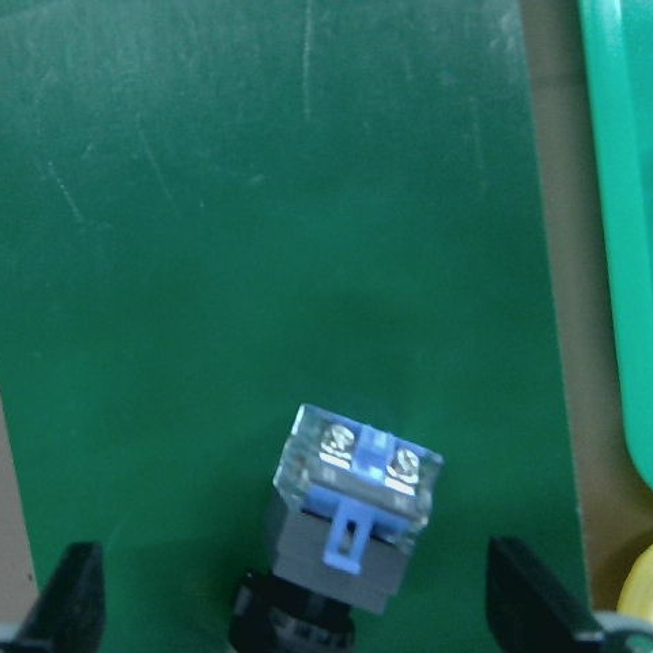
How much do I need to move up or down, in my own frame, to center the gripper on the blue clip at (x=354, y=512)?
=> Up by 1.8 cm.
How far laterally do the gripper fingers have to travel to be aligned with the blue clip at (x=354, y=512)?
=> Right by 1.3 cm.
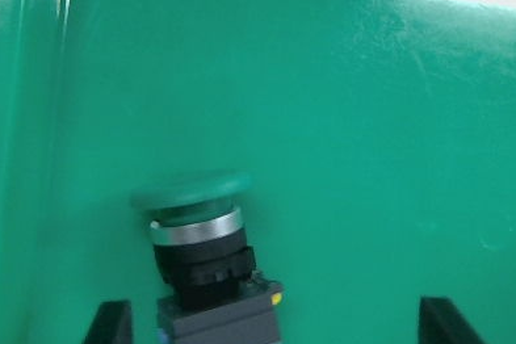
How much do I need to move up or down, in my own frame, to center the gripper on the tray button at (x=206, y=282)?
=> Up by 0.2 cm.
How far laterally do the gripper fingers have to travel to be aligned with the tray button at (x=206, y=282)?
=> Left by 1.9 cm.
